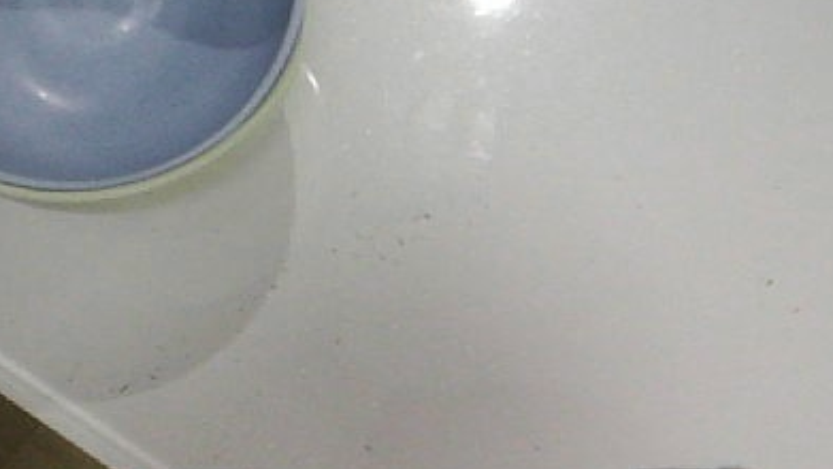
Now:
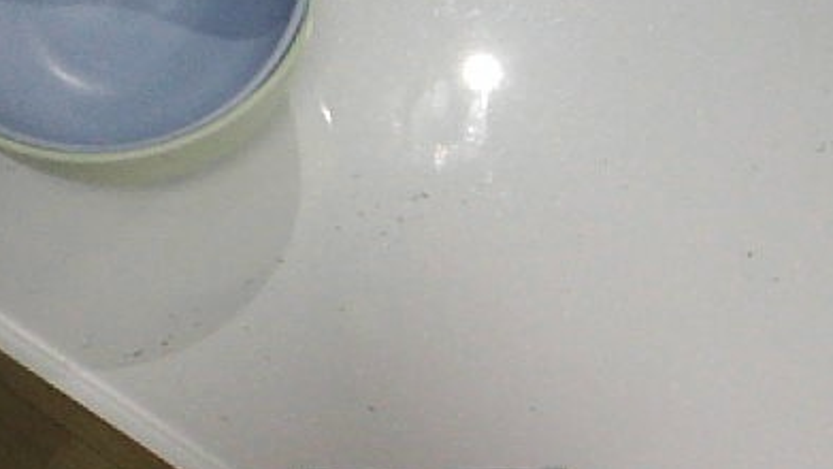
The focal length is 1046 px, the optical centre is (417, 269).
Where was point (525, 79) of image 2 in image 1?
[535, 88]
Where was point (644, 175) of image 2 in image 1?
[659, 193]
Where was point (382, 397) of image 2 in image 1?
[380, 435]
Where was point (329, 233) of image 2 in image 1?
[325, 257]
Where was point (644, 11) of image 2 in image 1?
[663, 10]
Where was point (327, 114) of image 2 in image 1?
[323, 125]
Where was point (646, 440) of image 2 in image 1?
out of view
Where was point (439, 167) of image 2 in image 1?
[443, 185]
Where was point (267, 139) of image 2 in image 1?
[259, 153]
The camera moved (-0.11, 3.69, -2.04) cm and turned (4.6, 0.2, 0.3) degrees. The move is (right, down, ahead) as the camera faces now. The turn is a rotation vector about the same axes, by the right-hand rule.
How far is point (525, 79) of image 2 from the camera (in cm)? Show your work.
In image 1: (535, 88)
Lens distortion: small
With the camera's turn undone = (535, 88) rotated by (-4.6, -0.2, -0.3) degrees = (529, 173)
Parallax in y = 173 − 79 = 94 px
Pixels from centre = 173 − 269 = -96 px
Depth = (focal length × move down − pixels from centre × move ahead) ÷ parallax = (1046 × 3.69 − (-96) × (-2.04)) ÷ 94 = (3859.74 − 195.84) ÷ 94 = 3663.9 ÷ 94 = 39.0 cm
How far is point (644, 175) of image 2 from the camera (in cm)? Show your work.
In image 1: (659, 193)
Lens distortion: small
With the camera's turn undone = (659, 193) rotated by (-4.6, -0.2, -0.3) degrees = (654, 276)
Parallax in y = 276 − 175 = 101 px
Pixels from centre = 276 − 269 = 7 px
Depth = (focal length × move down − pixels from centre × move ahead) ÷ parallax = (1046 × 3.69 − 7 × (-2.04)) ÷ 101 = (3859.74 − (-14.28)) ÷ 101 = 3874.02 ÷ 101 = 38.4 cm
